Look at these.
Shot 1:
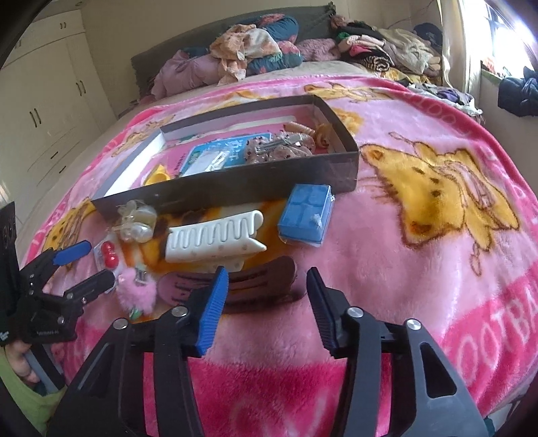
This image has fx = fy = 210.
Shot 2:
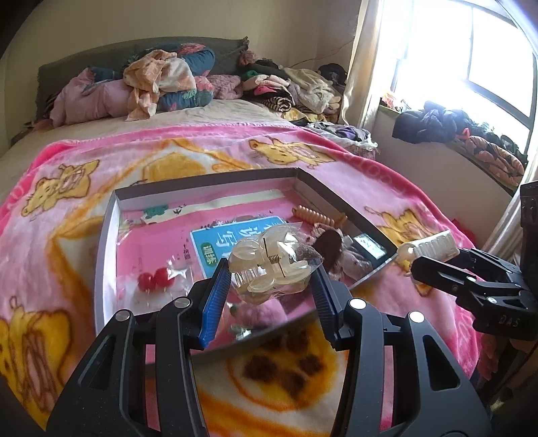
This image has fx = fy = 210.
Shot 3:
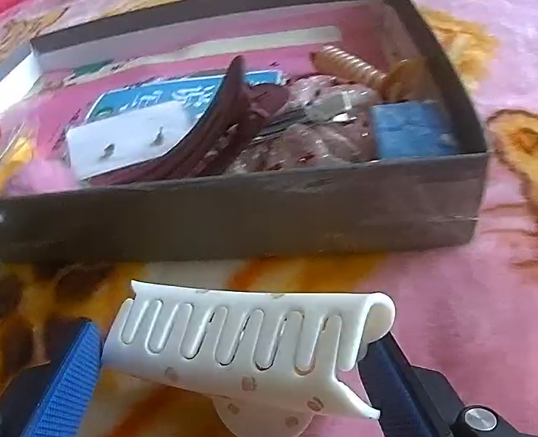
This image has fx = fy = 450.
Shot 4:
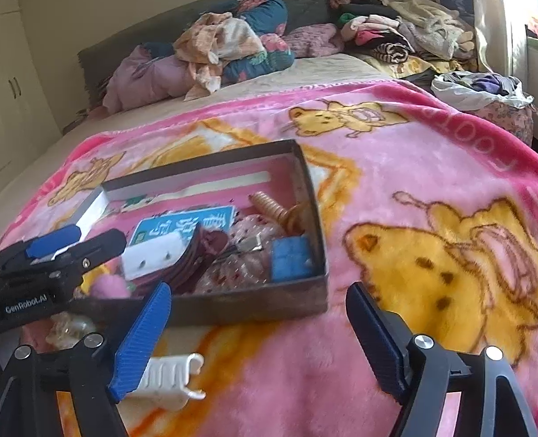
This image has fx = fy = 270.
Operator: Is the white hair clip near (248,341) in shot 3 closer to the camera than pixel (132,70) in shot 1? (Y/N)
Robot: Y.
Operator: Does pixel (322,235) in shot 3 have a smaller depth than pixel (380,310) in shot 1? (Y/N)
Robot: N.
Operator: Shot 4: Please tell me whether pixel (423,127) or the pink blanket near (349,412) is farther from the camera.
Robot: Pixel (423,127).
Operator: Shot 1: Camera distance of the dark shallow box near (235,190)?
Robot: 0.175 metres.
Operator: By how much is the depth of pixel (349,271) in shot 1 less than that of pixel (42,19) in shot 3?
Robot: 0.400 metres.
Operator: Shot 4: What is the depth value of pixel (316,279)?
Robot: 0.157 metres.
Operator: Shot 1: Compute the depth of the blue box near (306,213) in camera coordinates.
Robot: 0.138 metres.
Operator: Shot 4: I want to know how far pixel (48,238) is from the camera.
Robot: 0.186 metres.
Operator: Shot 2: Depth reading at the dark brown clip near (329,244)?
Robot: 0.195 metres.
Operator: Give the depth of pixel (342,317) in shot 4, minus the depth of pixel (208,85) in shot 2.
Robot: -0.793 metres.
